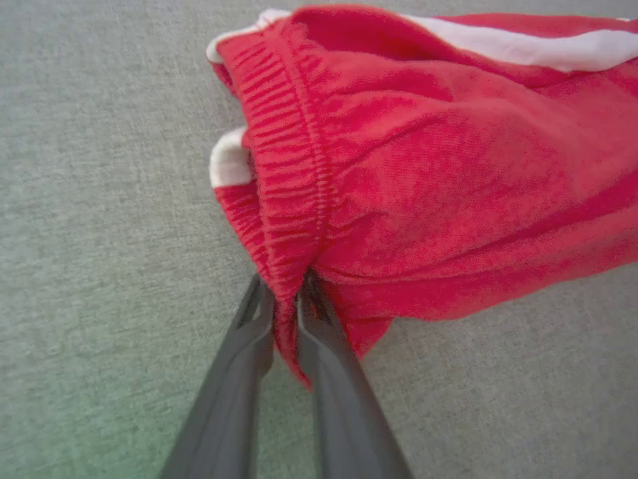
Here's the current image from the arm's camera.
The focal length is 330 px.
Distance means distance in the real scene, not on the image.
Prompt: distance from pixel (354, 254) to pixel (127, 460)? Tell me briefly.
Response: Roughly 7.9 centimeters.

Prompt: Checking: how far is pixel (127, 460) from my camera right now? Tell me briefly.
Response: Roughly 7.9 centimeters.

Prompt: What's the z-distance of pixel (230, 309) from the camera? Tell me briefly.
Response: Somewhere near 9.5 centimeters.

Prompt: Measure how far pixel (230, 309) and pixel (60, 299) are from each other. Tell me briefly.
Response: Approximately 4.6 centimeters.

